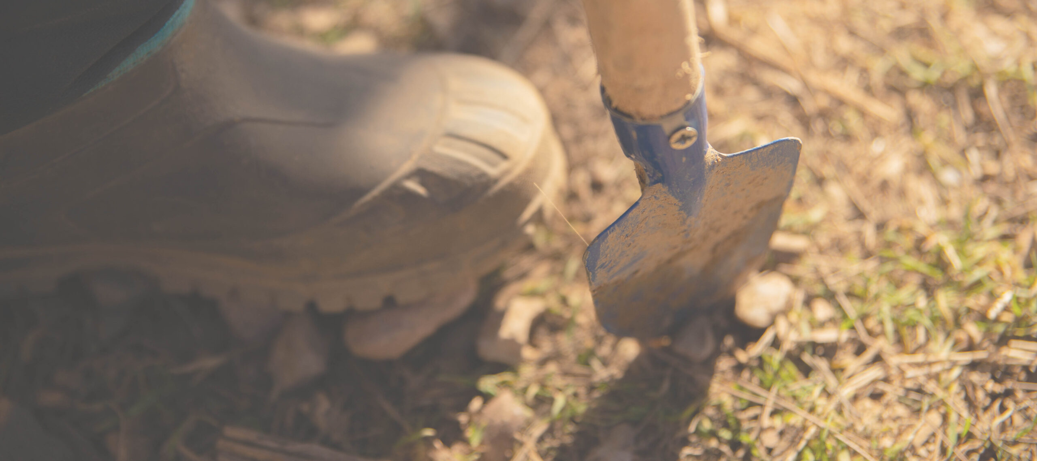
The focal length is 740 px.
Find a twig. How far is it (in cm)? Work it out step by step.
Pixel: (810, 78)
Endpoints: (706, 16), (901, 119)
Size in pixels = sqrt((901 - 706)^2 + (119 - 16)^2) = 221 px
Real size ≈ 10.7 cm
Depth = focal length * real size / size in pixels = 740 * 10.7 / 221 = 35.8 cm
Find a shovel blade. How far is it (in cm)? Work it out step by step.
Pixel: (690, 240)
Endpoints: (598, 316), (800, 146)
Size in pixels = sqrt((800 - 598)^2 + (316 - 146)^2) = 264 px
Real size ≈ 9.2 cm
Depth = focal length * real size / size in pixels = 740 * 9.2 / 264 = 25.8 cm
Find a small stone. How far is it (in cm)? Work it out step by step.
Pixel: (404, 323)
Endpoints: (347, 346), (477, 291)
Size in pixels = sqrt((477 - 347)^2 + (346 - 291)^2) = 141 px
Real size ≈ 5.6 cm
Depth = focal length * real size / size in pixels = 740 * 5.6 / 141 = 29.4 cm
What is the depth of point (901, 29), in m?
0.380
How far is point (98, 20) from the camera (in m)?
0.231
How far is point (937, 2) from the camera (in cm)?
38.3
